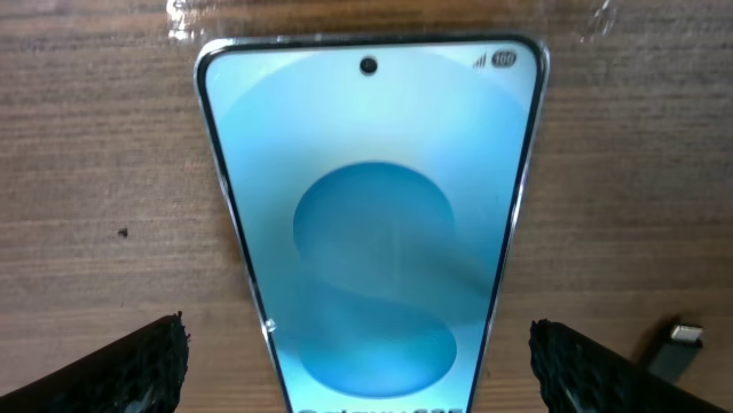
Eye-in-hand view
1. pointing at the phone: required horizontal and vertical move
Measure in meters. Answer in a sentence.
Shift 0.002 metres to the right and 0.051 metres up.
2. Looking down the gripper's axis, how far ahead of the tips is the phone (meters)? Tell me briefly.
The phone: 0.014 metres.
